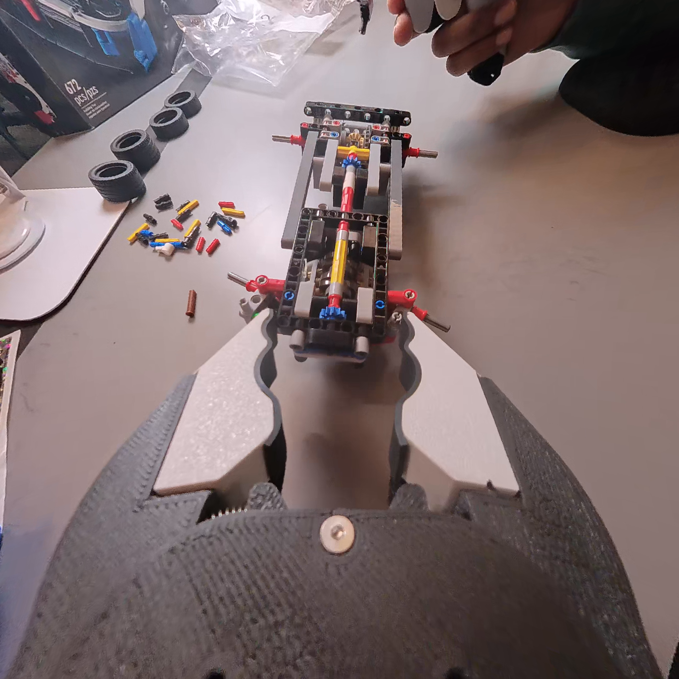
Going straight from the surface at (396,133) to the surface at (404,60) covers 25 cm.
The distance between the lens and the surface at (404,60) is 36 cm.
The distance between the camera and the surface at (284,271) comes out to 23 cm.
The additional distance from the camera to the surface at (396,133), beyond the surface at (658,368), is 5 cm.
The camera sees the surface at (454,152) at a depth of 27 cm.
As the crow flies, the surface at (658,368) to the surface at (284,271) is 25 cm.
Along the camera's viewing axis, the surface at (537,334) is 18 cm out.
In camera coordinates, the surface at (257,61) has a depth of 39 cm.
